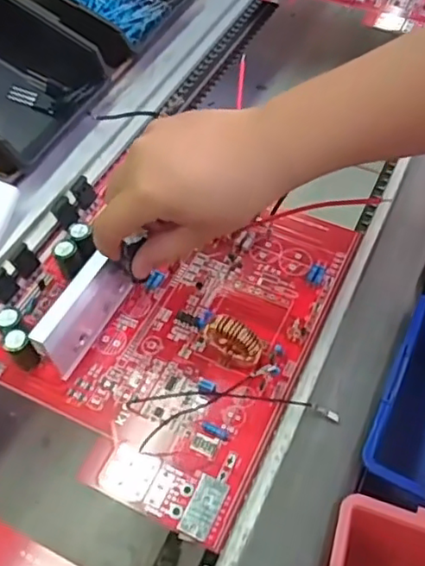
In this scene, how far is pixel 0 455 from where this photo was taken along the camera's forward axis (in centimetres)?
46.7

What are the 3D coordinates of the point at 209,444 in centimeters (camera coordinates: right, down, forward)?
(-0.1, 9.0, 34.9)

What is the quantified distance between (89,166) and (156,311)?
0.469 feet

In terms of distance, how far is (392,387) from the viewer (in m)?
0.341

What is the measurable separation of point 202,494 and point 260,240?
0.174 m

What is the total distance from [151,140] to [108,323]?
5.39 inches

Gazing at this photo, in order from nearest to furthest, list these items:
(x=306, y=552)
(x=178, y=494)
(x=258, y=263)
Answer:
(x=306, y=552)
(x=178, y=494)
(x=258, y=263)

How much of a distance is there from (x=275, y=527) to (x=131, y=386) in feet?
0.381

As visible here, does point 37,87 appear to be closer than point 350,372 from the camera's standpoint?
No

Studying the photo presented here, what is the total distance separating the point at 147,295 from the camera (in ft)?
1.328

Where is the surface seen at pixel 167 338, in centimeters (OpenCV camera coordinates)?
(-2.8, 3.4, 38.7)

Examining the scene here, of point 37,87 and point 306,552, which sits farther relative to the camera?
point 37,87

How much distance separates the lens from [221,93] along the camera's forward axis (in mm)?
668

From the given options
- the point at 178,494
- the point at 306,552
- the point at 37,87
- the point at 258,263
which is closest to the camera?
the point at 306,552

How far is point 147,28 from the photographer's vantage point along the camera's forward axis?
54.9 cm

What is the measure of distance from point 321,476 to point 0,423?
0.265 metres

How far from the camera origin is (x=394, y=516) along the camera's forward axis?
30.8 centimetres

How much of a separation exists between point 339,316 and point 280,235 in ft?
0.256

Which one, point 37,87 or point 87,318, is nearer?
point 87,318

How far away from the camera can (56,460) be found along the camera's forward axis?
1.505 feet

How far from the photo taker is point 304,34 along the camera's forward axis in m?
0.785

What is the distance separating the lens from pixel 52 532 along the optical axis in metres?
0.432

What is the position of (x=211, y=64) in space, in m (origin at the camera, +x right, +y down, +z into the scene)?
(-0.001, -0.210, 0.562)
